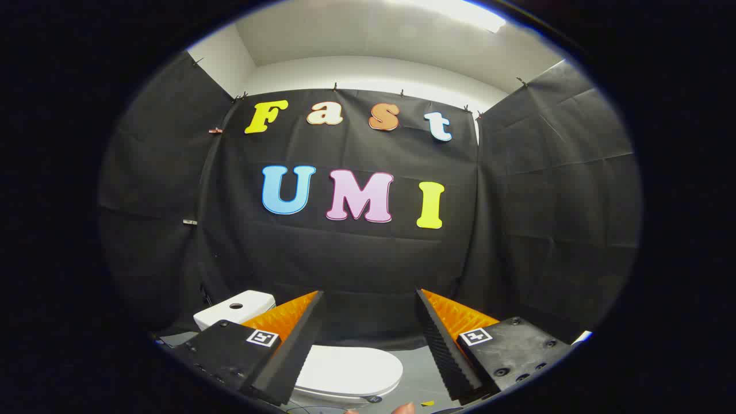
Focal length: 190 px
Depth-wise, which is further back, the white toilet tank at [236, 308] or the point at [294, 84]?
the point at [294, 84]
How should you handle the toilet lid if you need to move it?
Grip its edge and move it slowly.
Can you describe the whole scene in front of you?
Black cloth hangs around the space, with colourful letters spelling 'Fast UMI' on the facing side. A white toilet stands below, and two gripper jaws with orange parts and square markers reach in from the bottom. A pale ceiling with a bright light is visible above the cloth.
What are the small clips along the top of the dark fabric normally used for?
Holding fabric in place.
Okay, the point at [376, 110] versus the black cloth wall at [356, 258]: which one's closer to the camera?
the black cloth wall at [356, 258]
